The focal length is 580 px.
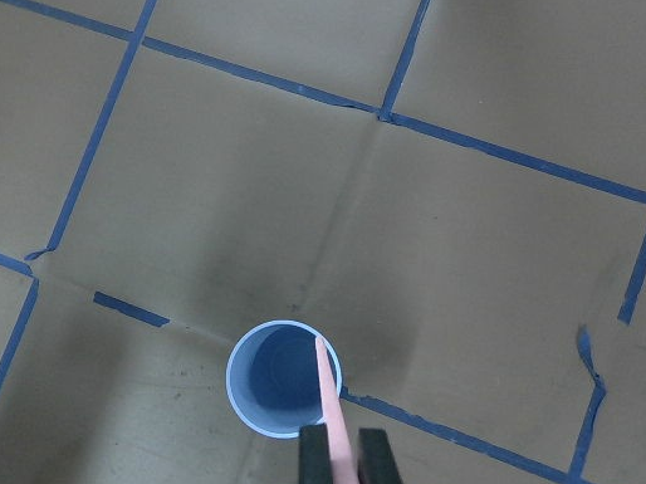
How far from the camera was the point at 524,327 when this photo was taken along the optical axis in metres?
0.484

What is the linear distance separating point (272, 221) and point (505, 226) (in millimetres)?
200

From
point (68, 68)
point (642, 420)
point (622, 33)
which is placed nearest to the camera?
point (642, 420)

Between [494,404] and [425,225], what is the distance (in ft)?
0.517

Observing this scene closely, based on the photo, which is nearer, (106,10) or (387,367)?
(387,367)

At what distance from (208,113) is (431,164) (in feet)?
0.680

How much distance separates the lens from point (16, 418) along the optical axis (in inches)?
20.15

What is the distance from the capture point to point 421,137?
511mm

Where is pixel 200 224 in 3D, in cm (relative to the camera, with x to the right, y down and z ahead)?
(-11.0, -1.6, 51.9)

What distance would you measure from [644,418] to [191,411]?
0.371m

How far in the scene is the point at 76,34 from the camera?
21.79 inches

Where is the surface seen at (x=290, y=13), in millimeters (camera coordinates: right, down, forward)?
(-30, -210, 536)

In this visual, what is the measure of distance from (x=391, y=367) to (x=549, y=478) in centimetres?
15.1

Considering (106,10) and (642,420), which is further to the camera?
(106,10)

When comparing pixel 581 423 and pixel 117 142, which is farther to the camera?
pixel 117 142

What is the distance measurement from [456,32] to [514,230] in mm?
183

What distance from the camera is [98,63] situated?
548 millimetres

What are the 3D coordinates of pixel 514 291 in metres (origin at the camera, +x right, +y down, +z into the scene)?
(0.159, 0.041, 0.489)

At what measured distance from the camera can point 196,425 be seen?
0.497 m

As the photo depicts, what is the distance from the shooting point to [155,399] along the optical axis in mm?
503

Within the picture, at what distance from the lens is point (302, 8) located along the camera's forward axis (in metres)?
0.536

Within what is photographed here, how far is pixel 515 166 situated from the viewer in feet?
1.644

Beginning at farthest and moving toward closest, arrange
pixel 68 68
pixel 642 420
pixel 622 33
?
pixel 68 68
pixel 622 33
pixel 642 420
